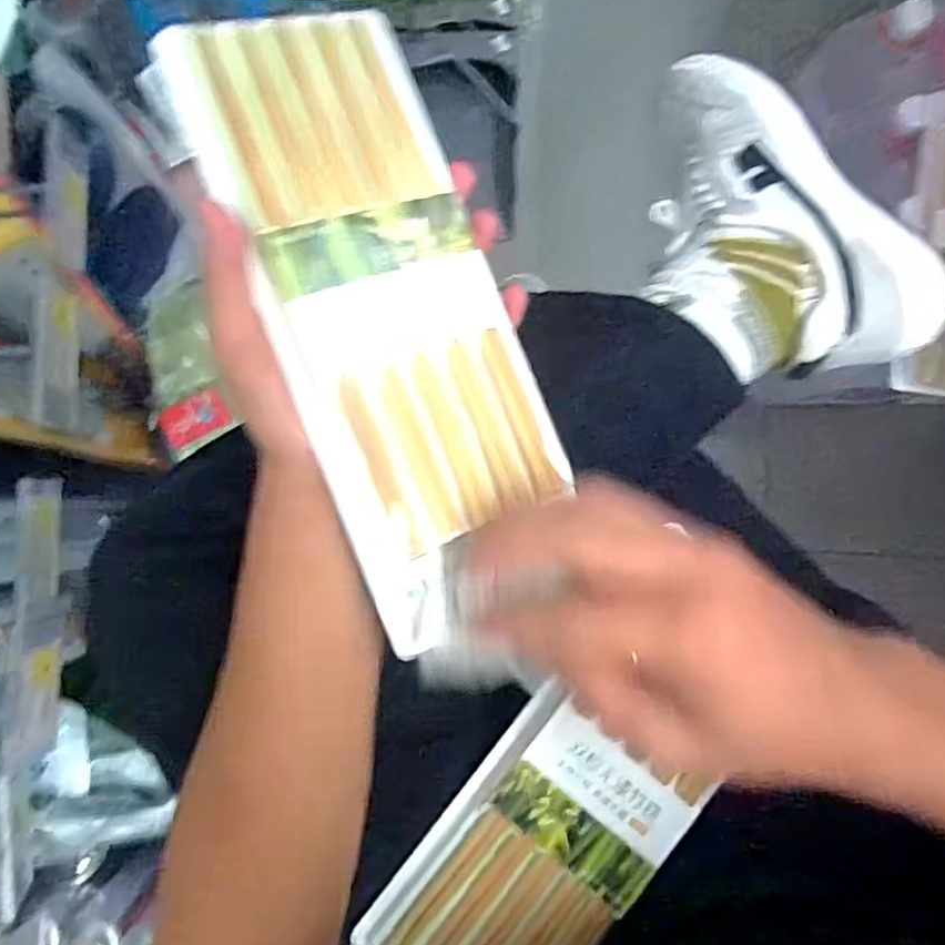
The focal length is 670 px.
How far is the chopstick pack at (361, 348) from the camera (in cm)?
29.7
